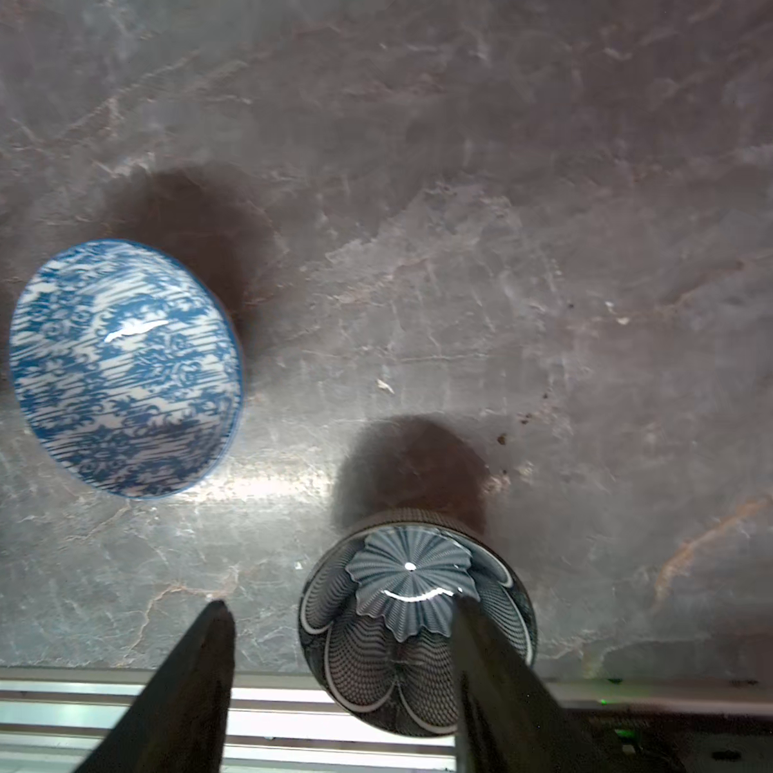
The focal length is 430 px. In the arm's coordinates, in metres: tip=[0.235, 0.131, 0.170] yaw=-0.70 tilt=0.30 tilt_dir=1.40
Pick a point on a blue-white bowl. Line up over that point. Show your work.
Blue-white bowl: at (122, 339)
Spot straight below the gripper: (382, 414)
Gap right in the picture ≈ -0.149 m
Gap up in the picture ≈ 0.038 m
Picture right, in the arm's axes = (cos(yaw), sin(yaw)) = (cos(-0.70), sin(-0.70)) = (0.765, -0.644)
Picture up, in the arm's axes = (-sin(yaw), cos(yaw)) = (0.644, 0.765)
Move = gap right × picture right + gap up × picture up = -0.149 × (0.765, -0.644) + 0.038 × (0.644, 0.765) = (-0.090, 0.125) m
New position = tip + move = (0.235, 0.131) + (-0.090, 0.125) = (0.145, 0.256) m
Length of the move = √((-0.090)² + 0.125²) = 0.154 m
Lined up before moving (within 0.02 m)? 0.154 ≥ 0.02, so no
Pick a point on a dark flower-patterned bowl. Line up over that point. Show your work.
Dark flower-patterned bowl: at (375, 607)
Spot straight below the gripper: (382, 414)
Gap right in the picture ≈ 0.001 m
Gap up in the picture ≈ -0.108 m
Picture right, in the arm's axes = (cos(yaw), sin(yaw)) = (cos(-0.70), sin(-0.70)) = (0.765, -0.644)
Picture up, in the arm's axes = (-sin(yaw), cos(yaw)) = (0.644, 0.765)
Move = gap right × picture right + gap up × picture up = 0.001 × (0.765, -0.644) + (-0.108) × (0.644, 0.765) = (-0.069, -0.083) m
New position = tip + move = (0.235, 0.131) + (-0.069, -0.083) = (0.166, 0.048) m
Length of the move = √((-0.069)² + (-0.083)²) = 0.108 m
Lined up before moving (within 0.02 m)? 0.108 ≥ 0.02, so no
